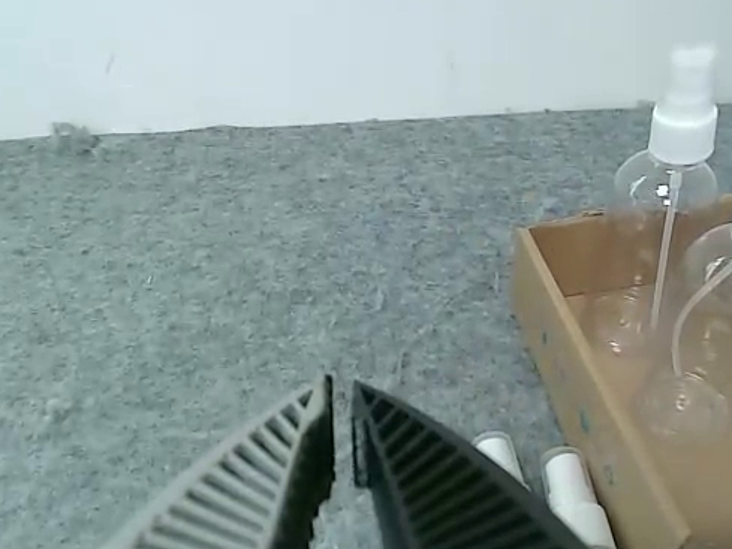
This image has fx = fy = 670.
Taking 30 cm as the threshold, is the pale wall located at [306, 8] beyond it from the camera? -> Yes.
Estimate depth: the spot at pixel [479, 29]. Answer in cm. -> 46.0
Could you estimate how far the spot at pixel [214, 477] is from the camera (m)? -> 0.097
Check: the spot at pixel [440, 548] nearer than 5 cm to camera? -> No.
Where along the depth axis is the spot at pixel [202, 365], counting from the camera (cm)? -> 33.3
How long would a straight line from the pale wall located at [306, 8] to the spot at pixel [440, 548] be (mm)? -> 422
